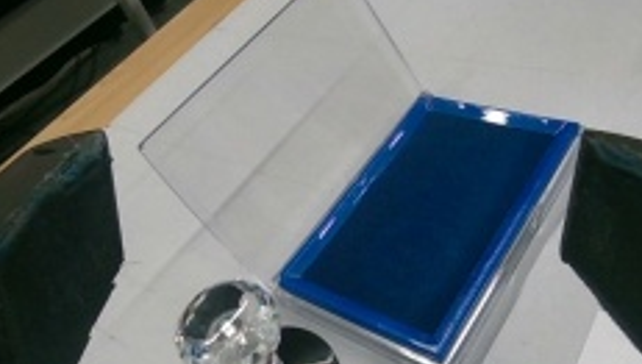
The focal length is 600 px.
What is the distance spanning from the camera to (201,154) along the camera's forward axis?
0.252m

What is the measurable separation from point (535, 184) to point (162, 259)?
0.190 m

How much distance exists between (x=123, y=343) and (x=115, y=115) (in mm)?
235

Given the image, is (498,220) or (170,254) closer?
(498,220)

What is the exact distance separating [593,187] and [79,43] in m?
2.059

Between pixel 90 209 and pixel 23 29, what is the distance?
1809 mm

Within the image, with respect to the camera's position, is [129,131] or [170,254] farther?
[129,131]

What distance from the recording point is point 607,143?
3.85 inches

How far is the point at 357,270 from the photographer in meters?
0.256

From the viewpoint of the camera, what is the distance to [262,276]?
26.8 centimetres

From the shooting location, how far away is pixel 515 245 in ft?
0.804

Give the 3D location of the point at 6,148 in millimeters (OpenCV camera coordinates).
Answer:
(-953, -101, 1804)

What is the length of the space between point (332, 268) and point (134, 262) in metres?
0.122

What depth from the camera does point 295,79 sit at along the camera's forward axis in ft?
0.920

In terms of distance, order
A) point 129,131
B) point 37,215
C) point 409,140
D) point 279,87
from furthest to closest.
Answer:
point 129,131 > point 409,140 > point 279,87 > point 37,215

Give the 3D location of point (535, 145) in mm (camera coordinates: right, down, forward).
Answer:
(97, -16, 276)

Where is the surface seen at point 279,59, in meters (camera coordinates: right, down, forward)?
(-0.019, -0.055, 0.273)

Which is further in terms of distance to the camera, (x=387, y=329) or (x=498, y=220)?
(x=498, y=220)

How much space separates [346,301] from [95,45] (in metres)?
1.955

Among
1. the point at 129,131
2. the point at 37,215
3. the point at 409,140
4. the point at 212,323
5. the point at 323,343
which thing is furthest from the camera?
the point at 129,131

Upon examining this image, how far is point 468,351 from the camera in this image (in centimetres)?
22.9

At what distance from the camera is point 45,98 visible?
1949mm

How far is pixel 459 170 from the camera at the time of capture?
0.918ft
